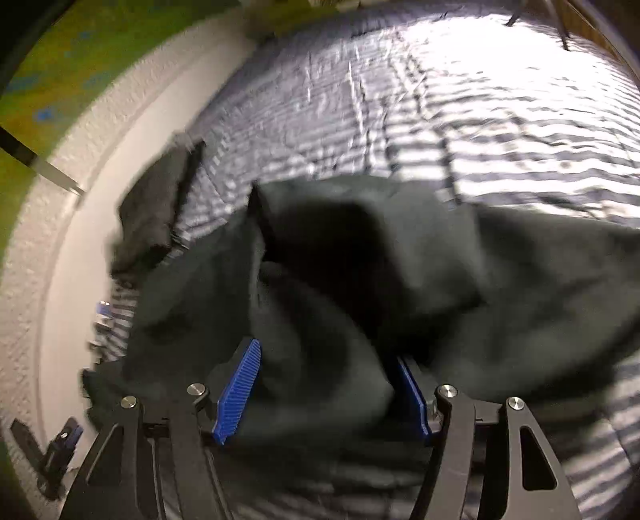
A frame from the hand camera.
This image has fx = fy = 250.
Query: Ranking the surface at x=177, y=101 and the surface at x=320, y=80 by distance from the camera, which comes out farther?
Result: The surface at x=177, y=101
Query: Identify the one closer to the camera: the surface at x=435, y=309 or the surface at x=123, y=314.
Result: The surface at x=435, y=309
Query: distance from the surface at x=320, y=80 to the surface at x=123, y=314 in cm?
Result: 66.1cm
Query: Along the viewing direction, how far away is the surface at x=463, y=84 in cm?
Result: 19.6cm
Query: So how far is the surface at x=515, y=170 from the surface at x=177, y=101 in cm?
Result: 103.8cm
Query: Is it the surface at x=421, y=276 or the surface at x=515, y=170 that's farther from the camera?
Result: The surface at x=515, y=170
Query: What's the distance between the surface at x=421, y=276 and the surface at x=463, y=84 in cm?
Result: 28.7cm
